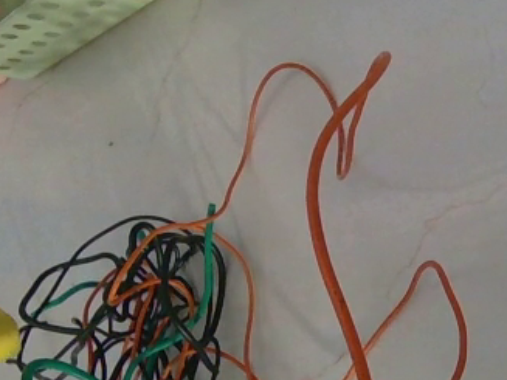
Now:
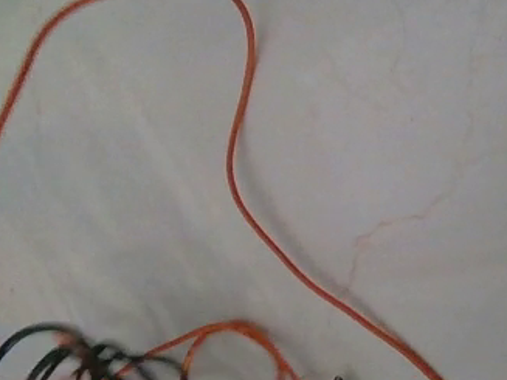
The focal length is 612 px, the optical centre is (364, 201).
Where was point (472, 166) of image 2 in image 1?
out of view
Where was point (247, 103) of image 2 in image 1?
[352, 116]
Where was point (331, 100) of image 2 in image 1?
[424, 113]
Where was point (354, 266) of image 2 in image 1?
[419, 244]
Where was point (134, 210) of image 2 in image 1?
[224, 206]
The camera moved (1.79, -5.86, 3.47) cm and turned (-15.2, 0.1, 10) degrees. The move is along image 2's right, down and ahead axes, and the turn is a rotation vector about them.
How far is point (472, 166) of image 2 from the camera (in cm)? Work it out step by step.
Same point in image 1: out of view, so can't triangulate
Estimated depth ≈ 13.3 cm
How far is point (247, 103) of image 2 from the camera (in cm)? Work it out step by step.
Same point in image 1: (352, 116)
Lens distortion: small
Without the rotation = (352, 116) rotated by (15.2, -0.1, -10) degrees = (319, -55)
Disparity in y = -55 − 103 = -158 px
Pixels from centre = -55 − 201 = -256 px
Depth = (focal length × move down − pixels from centre × move ahead) ÷ disparity = (612 × (-5.86) − (-256) × 3.47) ÷ (-158) = (-3586.32 − (-888.32)) ÷ (-158) = -2698 ÷ (-158) = 17.1 cm
